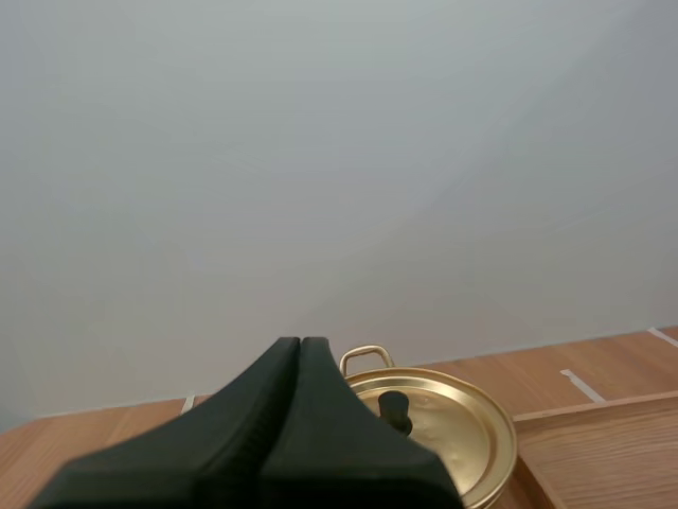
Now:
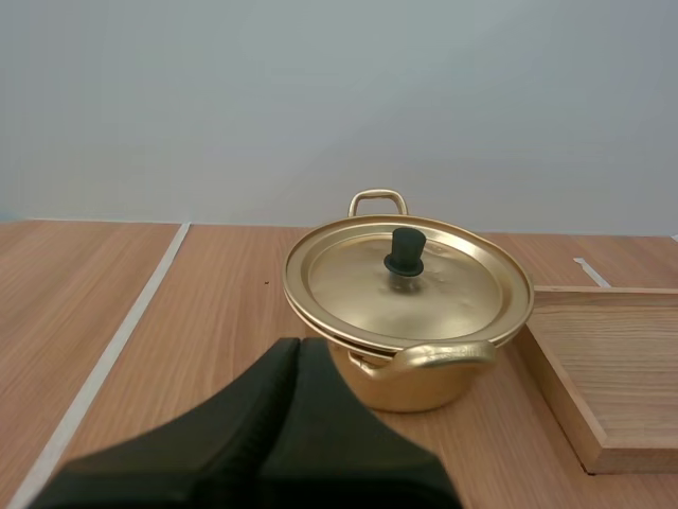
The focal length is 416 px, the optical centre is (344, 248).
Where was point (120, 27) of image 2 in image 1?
[125, 240]
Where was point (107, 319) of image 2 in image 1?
out of view
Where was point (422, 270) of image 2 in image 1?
[411, 430]
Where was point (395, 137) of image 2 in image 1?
[372, 288]
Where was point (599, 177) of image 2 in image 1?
[563, 290]
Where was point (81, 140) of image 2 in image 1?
[91, 337]
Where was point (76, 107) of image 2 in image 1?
[87, 309]
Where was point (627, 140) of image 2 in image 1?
[577, 256]
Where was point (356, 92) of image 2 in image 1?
[331, 258]
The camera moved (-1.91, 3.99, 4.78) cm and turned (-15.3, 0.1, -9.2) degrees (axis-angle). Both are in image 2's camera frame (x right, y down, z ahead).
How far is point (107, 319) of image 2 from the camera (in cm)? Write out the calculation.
In image 1: out of view, so can't triangulate
Depth by eye: about 33.9 cm
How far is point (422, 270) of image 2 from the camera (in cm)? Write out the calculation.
In image 1: (411, 430)
Lens distortion: small
Without the rotation = (411, 430) rotated by (15.3, -0.1, 9.2) degrees = (386, 317)
Disparity in y = 317 - 270 = 47 px
Pixels from centre = 317 - 248 = 69 px
Depth = (focal length * move down - pixels from centre * move ahead) / disparity = (416 * 3.99 - 69 * 4.78) / 47 = (1659.84 - 329.82) / 47 = 1330.02 / 47 = 28.3 cm
